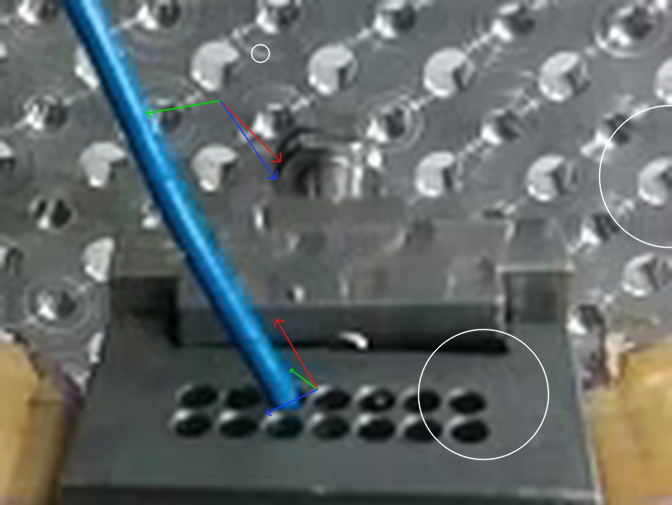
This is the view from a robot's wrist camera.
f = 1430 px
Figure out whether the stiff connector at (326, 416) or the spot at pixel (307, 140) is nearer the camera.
the stiff connector at (326, 416)
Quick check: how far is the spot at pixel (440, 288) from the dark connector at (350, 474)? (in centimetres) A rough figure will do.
2 centimetres
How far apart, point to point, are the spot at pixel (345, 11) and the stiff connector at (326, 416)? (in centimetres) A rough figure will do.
13 centimetres
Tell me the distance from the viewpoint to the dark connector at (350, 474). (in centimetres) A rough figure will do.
11 centimetres
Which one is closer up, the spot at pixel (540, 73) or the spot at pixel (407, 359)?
the spot at pixel (407, 359)
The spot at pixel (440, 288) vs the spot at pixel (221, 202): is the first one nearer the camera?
yes
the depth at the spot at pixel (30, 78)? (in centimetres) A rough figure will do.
24 centimetres
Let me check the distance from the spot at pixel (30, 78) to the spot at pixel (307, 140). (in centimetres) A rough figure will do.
5 centimetres
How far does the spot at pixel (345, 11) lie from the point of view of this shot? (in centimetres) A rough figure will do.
24 centimetres
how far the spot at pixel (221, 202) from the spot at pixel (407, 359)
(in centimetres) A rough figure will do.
14 centimetres
